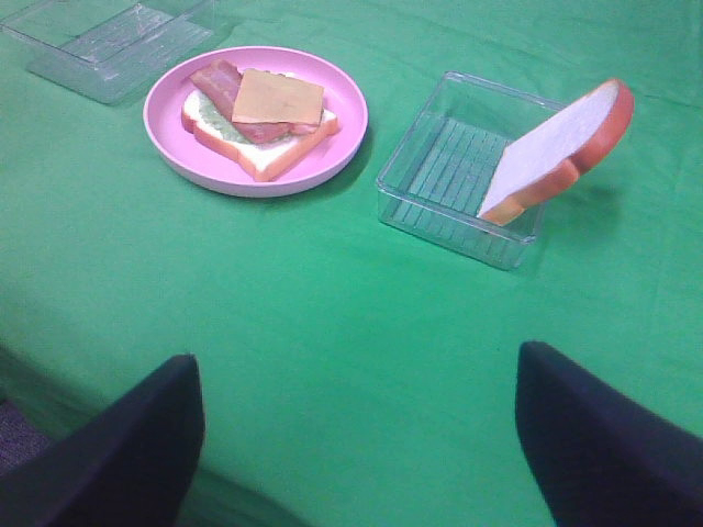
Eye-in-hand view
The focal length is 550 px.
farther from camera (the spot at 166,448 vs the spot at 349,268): The spot at 349,268
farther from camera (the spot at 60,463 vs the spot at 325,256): The spot at 325,256
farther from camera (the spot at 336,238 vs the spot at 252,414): The spot at 336,238
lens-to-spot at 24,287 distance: 40.4 cm
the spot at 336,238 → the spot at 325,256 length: 2.1 cm
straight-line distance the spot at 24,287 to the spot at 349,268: 24.0 cm
